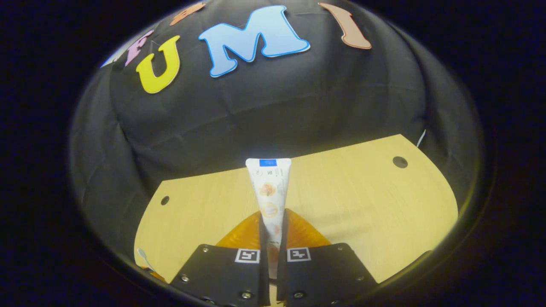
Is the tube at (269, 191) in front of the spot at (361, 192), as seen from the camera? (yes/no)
yes
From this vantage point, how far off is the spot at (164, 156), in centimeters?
56.8 centimeters
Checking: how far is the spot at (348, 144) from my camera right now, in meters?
0.446 meters
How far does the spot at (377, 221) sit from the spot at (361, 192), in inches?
3.4 inches
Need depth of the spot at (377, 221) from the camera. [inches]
7.5 inches
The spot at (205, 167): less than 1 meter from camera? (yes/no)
yes
